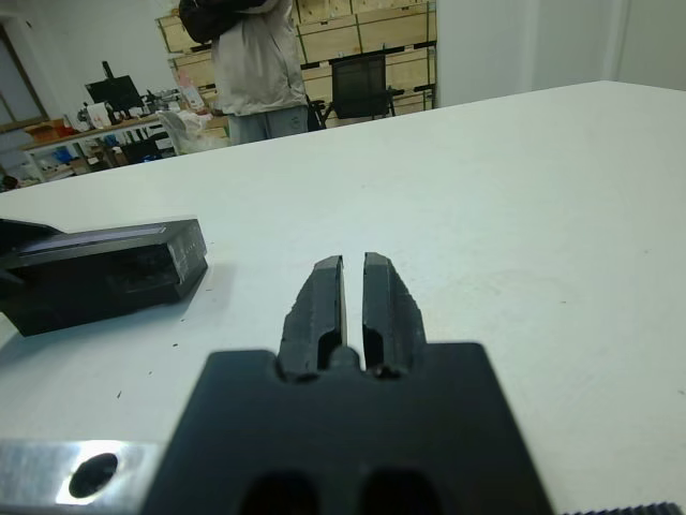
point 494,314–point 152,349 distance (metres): 0.169
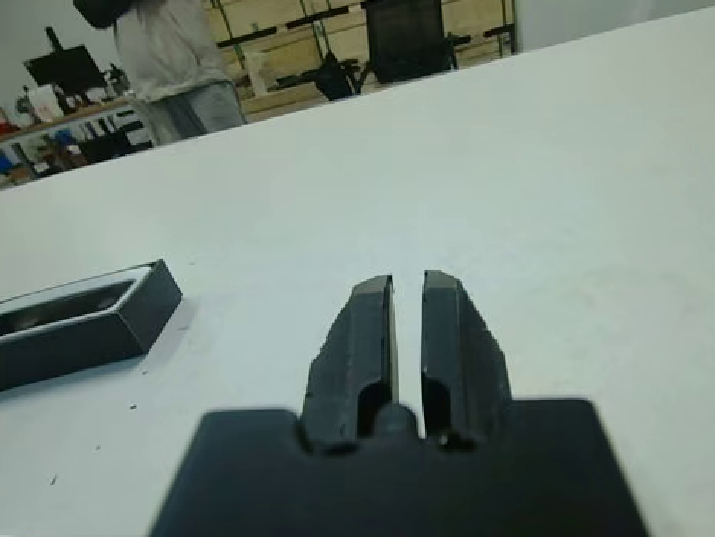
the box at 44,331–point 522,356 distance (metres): 0.190
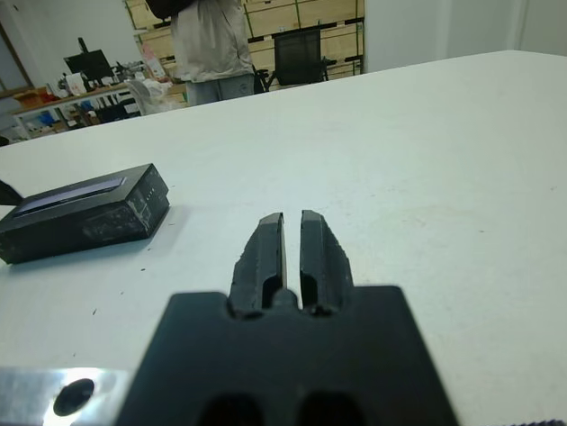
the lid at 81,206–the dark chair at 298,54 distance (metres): 2.580
